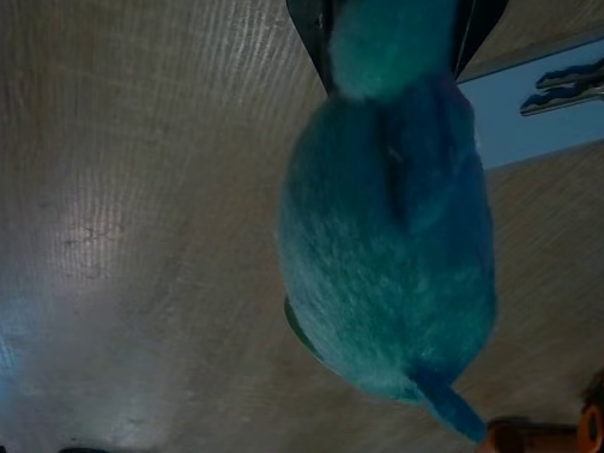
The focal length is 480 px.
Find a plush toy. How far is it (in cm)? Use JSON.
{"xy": [390, 239], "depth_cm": 7.0}
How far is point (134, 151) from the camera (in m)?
0.196
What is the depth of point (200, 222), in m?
0.234
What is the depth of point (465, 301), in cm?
7.7
